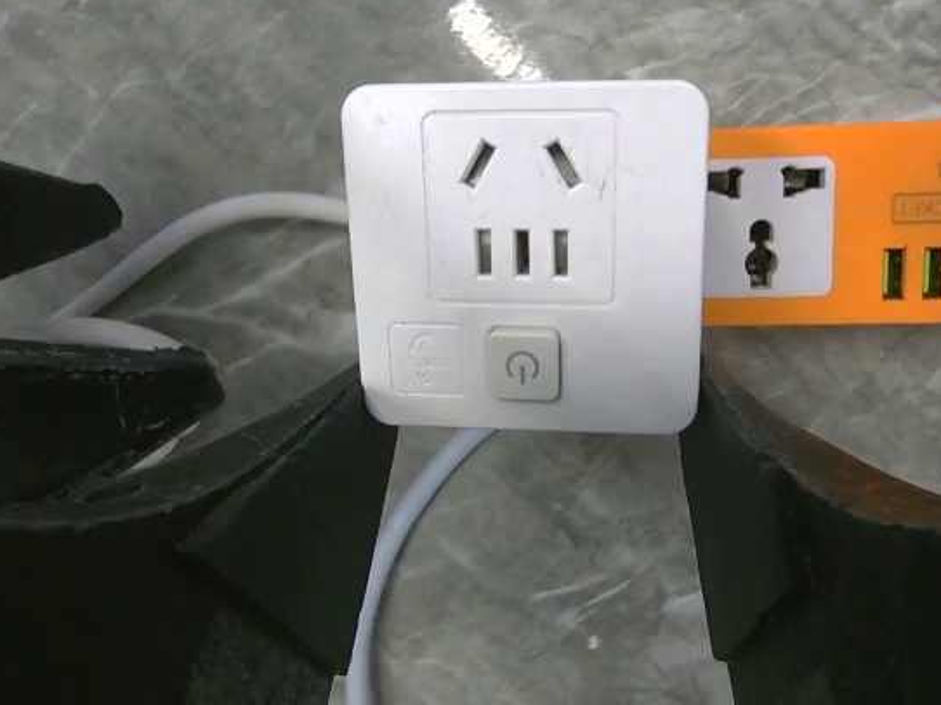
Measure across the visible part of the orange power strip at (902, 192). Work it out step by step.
Actual size ≈ 4.8 cm
Endpoints: (901, 122), (904, 322)
Size in pixels = √((904 - 901)² + (322 - 122)²) = 200 px
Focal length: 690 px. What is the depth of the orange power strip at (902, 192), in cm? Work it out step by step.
Depth = focal length × actual size / size in pixels = 690 × 4.8 / 200 = 16.6 cm
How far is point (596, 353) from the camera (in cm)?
11.4
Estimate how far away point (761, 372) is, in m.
0.200
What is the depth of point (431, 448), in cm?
21.2
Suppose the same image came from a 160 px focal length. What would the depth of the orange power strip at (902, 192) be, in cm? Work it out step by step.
Depth = focal length × actual size / size in pixels = 160 × 4.8 / 200 = 3.8 cm
